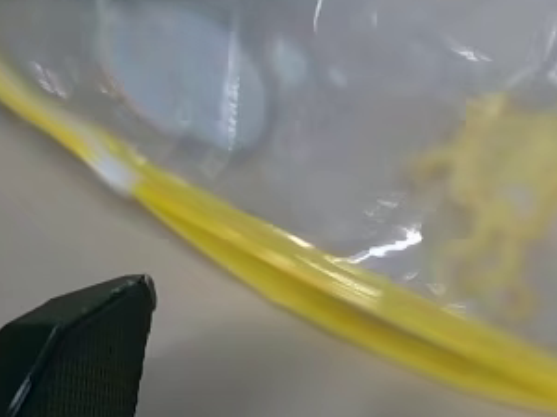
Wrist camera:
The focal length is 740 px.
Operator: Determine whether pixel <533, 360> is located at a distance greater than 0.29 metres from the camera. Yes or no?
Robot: No.
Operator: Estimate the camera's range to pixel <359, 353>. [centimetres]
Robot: 20 centimetres.
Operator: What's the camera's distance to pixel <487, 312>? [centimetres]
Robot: 22 centimetres.
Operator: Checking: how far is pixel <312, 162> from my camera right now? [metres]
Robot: 0.24 metres.
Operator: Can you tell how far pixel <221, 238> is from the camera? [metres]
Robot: 0.21 metres.
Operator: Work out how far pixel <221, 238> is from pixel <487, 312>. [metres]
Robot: 0.08 metres.
